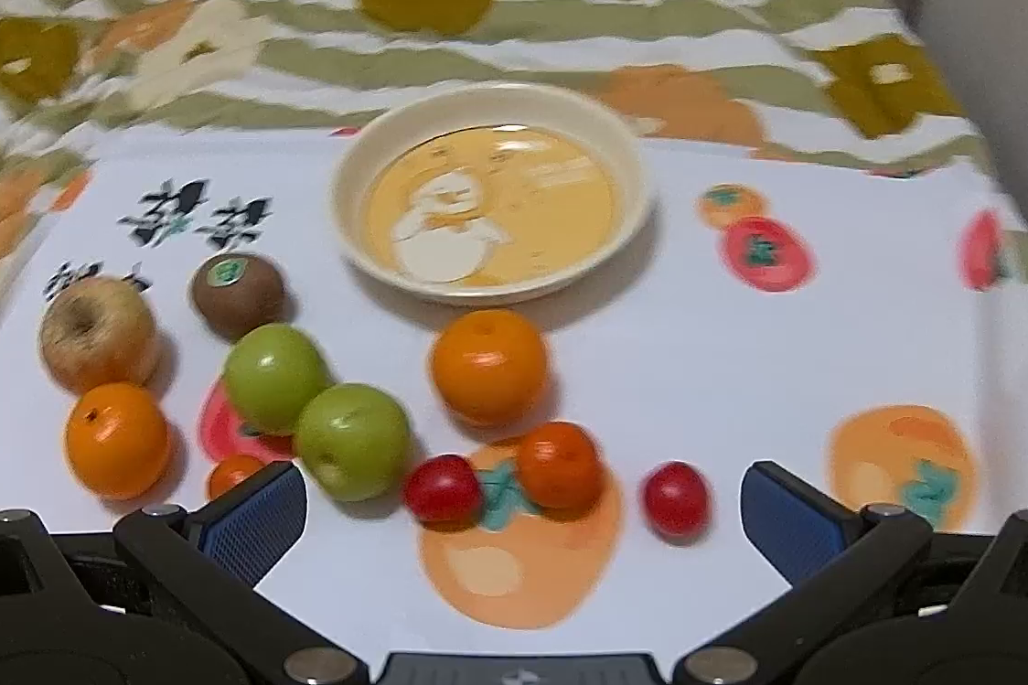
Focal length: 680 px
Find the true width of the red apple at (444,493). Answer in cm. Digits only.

3.5

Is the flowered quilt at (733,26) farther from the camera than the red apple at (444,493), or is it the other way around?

flowered quilt

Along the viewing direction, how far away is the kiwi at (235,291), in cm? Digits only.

36.1

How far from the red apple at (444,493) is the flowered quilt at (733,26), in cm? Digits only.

79.8

